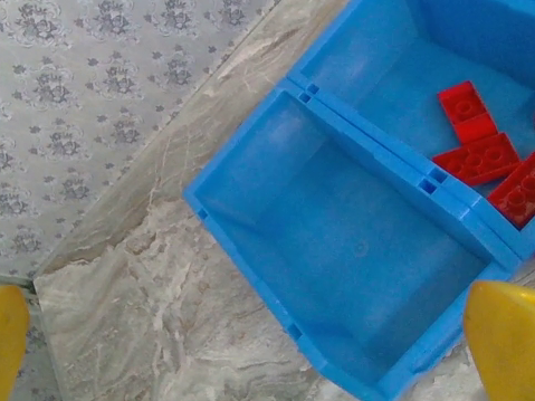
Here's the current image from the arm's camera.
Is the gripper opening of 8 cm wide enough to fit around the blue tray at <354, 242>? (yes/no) No
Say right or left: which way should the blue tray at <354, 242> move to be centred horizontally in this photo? left
